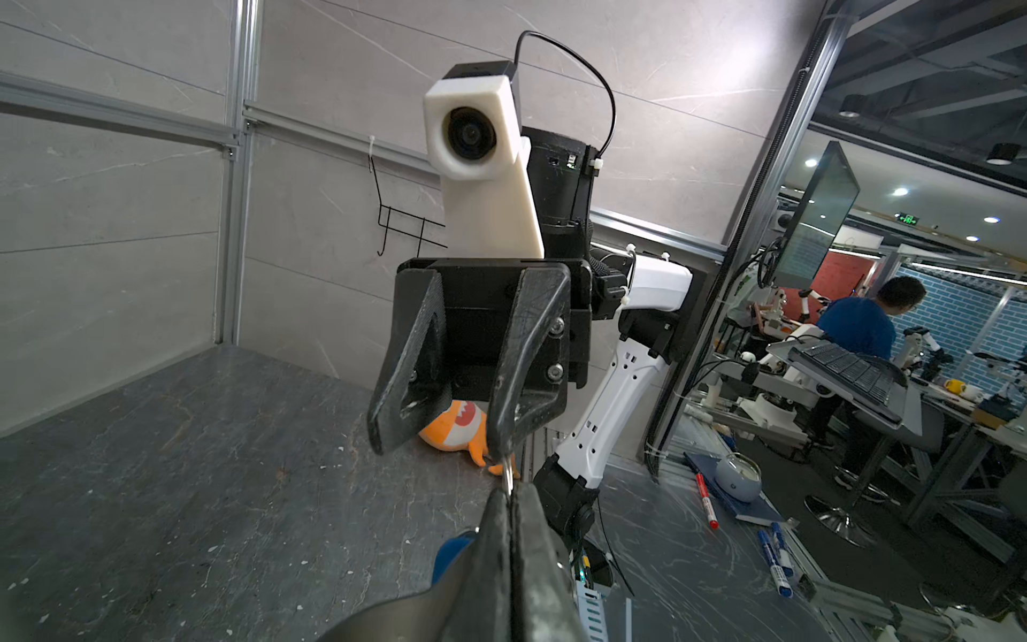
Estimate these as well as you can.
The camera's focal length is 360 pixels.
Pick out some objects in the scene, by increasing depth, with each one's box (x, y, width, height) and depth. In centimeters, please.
flat monitor: [773, 141, 87, 148], 57.6 cm
black keyboard: [792, 341, 109, 82], 59.0 cm
dark blue notebook: [685, 453, 99, 73], 76.1 cm
black wire rack: [368, 154, 80, 103], 76.9 cm

